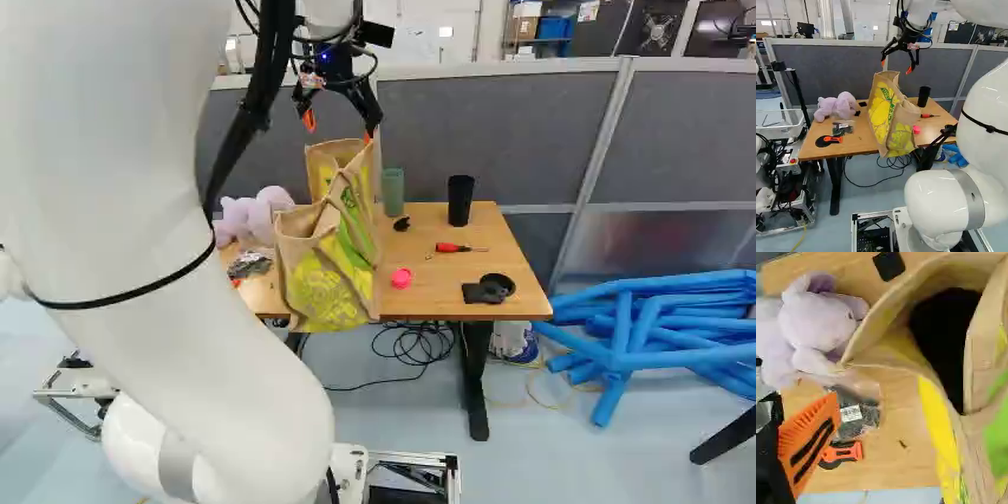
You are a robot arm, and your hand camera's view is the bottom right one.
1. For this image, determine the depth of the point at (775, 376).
0.667 metres.
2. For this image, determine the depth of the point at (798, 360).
0.524 metres.
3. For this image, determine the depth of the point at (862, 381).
0.619 metres.
